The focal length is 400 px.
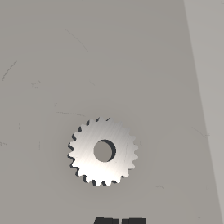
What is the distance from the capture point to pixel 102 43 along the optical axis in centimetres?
21.2

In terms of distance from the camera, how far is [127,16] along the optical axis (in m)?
0.218

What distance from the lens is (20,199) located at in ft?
0.626

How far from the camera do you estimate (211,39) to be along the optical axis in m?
0.226

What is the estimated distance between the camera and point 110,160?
193mm

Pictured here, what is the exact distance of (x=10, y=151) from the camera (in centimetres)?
19.4

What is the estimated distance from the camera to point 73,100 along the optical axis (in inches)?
8.02

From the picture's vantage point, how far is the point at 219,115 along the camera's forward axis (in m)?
0.219
